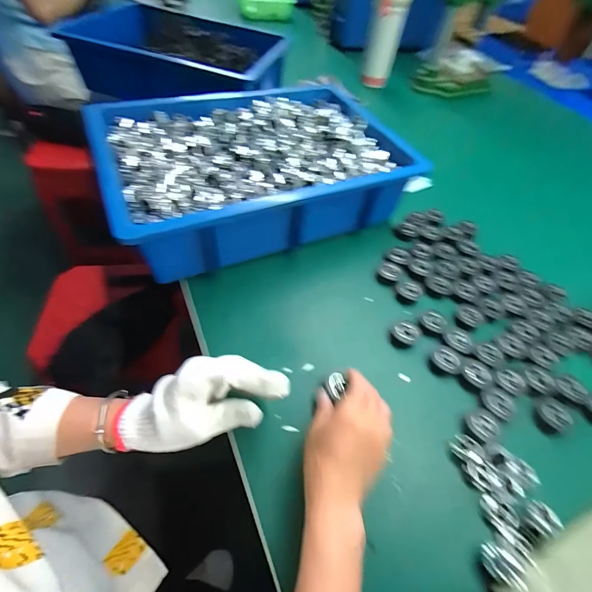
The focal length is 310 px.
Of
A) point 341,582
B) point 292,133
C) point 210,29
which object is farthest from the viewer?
point 210,29

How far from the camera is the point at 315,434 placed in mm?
290

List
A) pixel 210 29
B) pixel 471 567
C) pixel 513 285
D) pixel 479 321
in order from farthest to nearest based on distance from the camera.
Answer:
1. pixel 210 29
2. pixel 513 285
3. pixel 479 321
4. pixel 471 567

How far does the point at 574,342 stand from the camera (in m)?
0.439

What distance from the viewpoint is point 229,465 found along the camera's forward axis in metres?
0.549

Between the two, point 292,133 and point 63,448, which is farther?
point 292,133

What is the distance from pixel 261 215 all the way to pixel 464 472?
1.212 feet

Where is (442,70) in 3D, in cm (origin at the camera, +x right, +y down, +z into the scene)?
(47.4, -73.0, 100.1)

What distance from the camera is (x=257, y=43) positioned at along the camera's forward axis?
85.6cm

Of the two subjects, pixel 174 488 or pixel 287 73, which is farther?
pixel 287 73

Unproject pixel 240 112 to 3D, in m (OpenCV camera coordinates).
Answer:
(-0.100, -0.333, 0.560)

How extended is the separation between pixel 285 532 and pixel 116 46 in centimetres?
98.4

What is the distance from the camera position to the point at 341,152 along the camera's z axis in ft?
1.668

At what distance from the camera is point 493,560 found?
0.886 ft

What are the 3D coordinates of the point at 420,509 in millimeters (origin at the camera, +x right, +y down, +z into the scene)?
(130, 224, 323)

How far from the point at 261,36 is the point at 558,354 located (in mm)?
1012

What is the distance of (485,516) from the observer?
303 millimetres

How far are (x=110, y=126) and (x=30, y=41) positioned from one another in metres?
1.354

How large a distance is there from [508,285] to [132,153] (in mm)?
628

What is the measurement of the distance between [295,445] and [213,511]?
0.309 metres

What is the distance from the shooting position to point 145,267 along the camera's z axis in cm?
80.3

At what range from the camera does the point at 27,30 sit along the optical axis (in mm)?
1248
